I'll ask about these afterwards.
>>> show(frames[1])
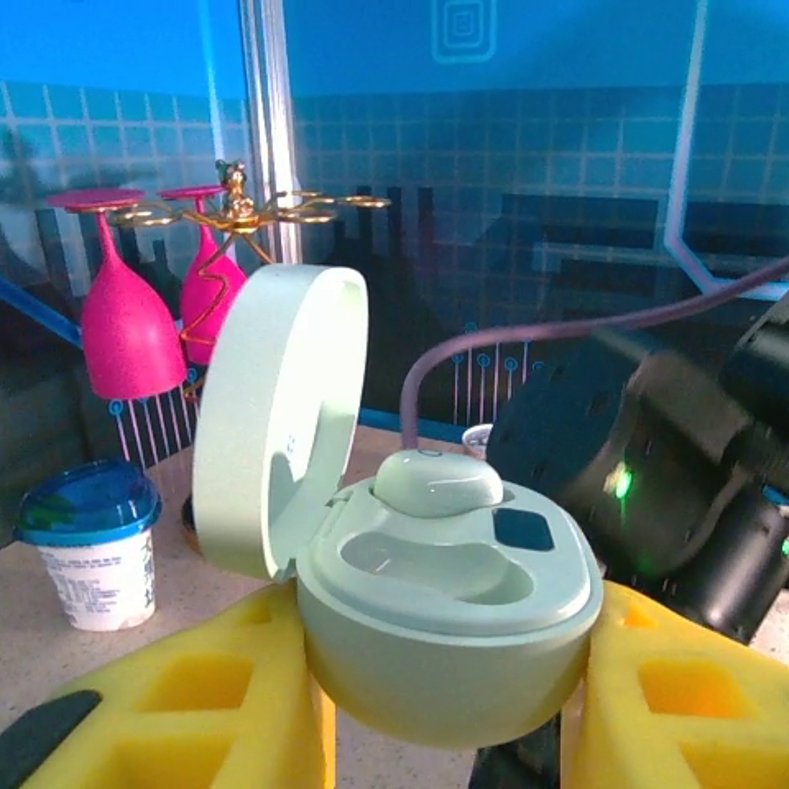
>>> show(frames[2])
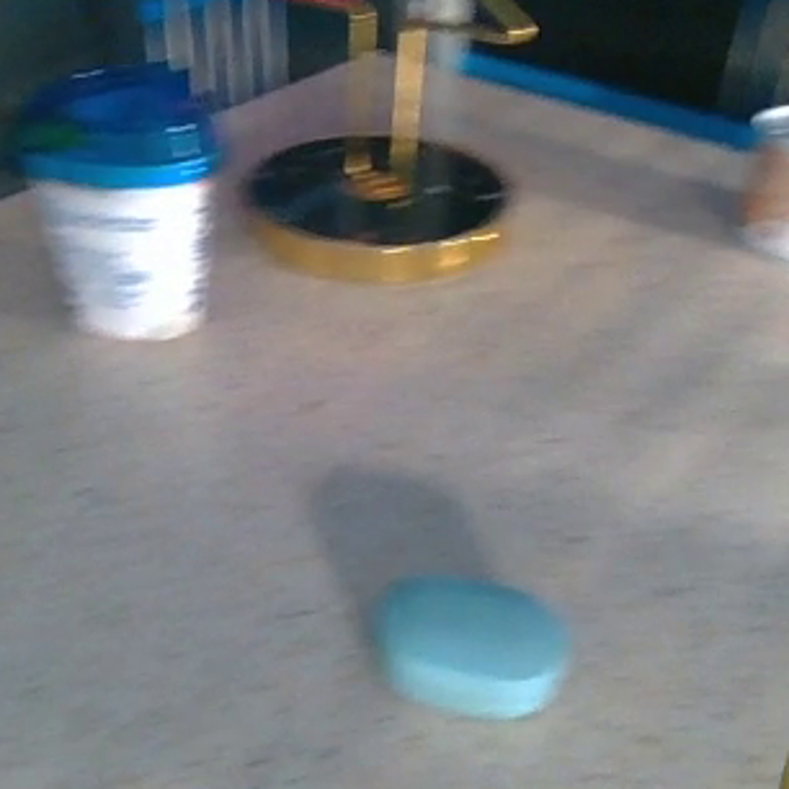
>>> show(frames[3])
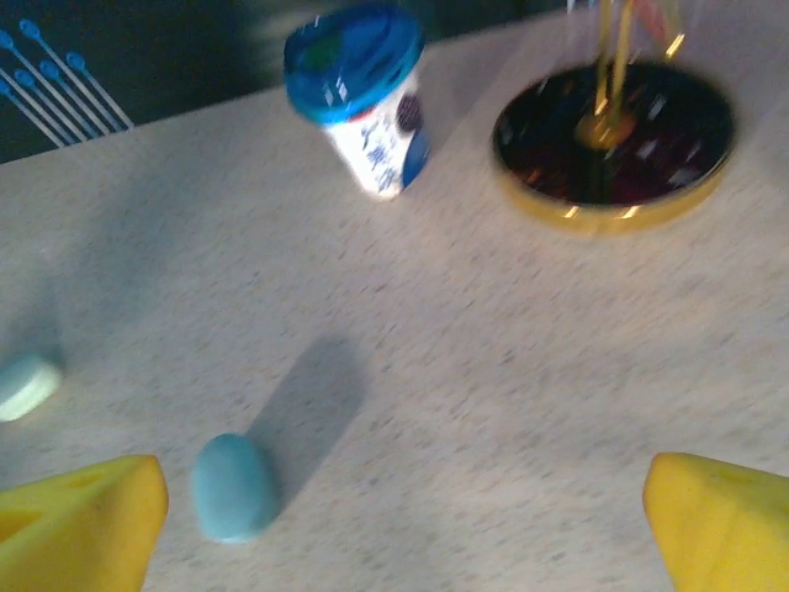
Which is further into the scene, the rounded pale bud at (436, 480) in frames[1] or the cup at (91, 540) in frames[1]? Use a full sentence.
Comparing how far the rounded pale bud at (436, 480) in frames[1] and the cup at (91, 540) in frames[1] are from the camera, the farther is the cup.
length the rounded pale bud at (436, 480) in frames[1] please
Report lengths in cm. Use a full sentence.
Along its longest axis, the rounded pale bud at (436, 480) in frames[1] measures 1.9 centimetres.
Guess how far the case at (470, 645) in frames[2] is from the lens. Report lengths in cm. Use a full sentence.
Seen from the camera, the case at (470, 645) in frames[2] lies at a depth of 31.0 centimetres.
